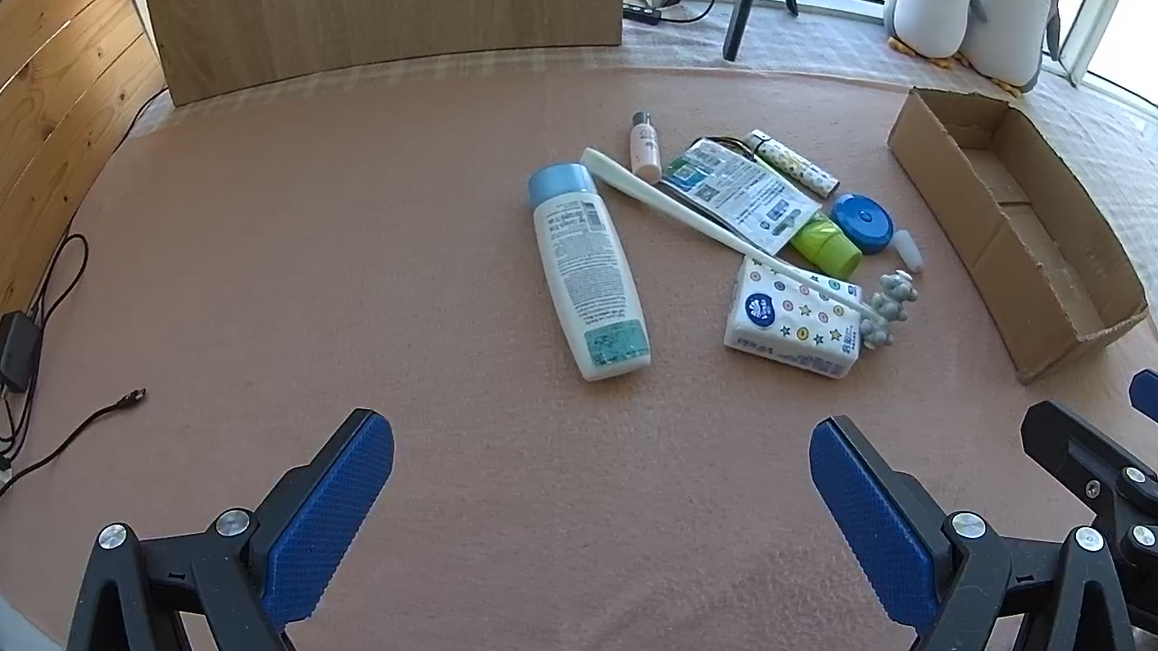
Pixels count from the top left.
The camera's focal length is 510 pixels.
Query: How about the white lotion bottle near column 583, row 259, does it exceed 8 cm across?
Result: no
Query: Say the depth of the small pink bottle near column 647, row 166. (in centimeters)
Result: Approximately 37.2 cm.
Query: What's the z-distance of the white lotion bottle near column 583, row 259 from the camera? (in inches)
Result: Approximately 12.0 in.
